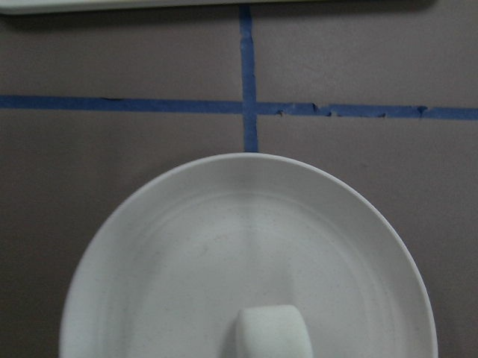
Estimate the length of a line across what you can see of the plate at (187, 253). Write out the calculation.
Real span ≈ 18.7 cm
Edge pixels: (84, 255), (410, 255)
Apparent span = 410 - 84 = 326 px
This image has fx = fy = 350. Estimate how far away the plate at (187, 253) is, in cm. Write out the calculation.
Distance from the camera = focal length * real span / apparent span = 350 * 18.7 / 326 = 20.1 cm
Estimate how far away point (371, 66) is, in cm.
27.1
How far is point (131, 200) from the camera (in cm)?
20.1
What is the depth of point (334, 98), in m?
0.26
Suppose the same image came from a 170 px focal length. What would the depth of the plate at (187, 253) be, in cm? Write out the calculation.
Distance from the camera = focal length * real span / apparent span = 170 * 18.7 / 326 = 9.8 cm
